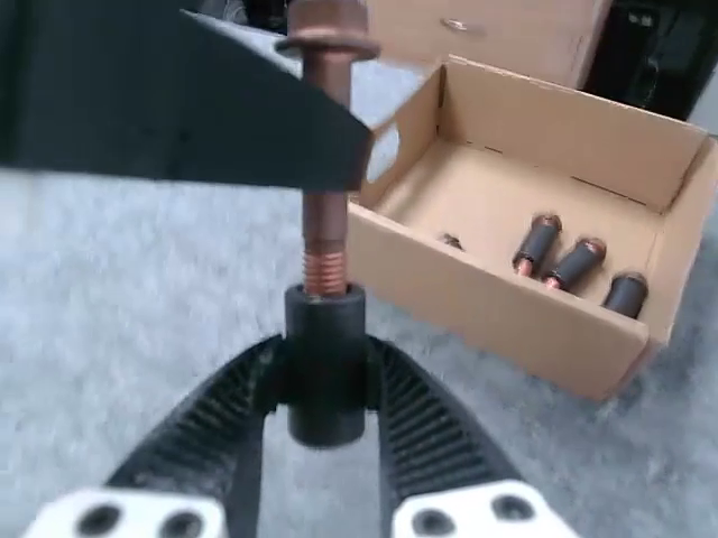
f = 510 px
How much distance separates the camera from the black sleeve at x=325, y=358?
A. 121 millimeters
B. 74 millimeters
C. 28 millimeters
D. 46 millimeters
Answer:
A. 121 millimeters
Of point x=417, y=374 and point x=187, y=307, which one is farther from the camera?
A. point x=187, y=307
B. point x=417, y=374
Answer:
A. point x=187, y=307
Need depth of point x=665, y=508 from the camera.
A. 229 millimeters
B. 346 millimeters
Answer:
A. 229 millimeters
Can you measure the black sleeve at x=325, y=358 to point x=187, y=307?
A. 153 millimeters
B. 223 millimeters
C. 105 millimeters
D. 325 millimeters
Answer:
B. 223 millimeters
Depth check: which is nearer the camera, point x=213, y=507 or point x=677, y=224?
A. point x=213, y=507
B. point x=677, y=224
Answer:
A. point x=213, y=507
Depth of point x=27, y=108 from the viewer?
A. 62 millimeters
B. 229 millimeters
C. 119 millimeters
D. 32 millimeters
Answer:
A. 62 millimeters
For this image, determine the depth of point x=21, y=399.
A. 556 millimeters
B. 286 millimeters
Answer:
B. 286 millimeters
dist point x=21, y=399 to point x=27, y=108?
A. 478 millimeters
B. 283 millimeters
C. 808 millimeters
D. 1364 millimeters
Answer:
B. 283 millimeters
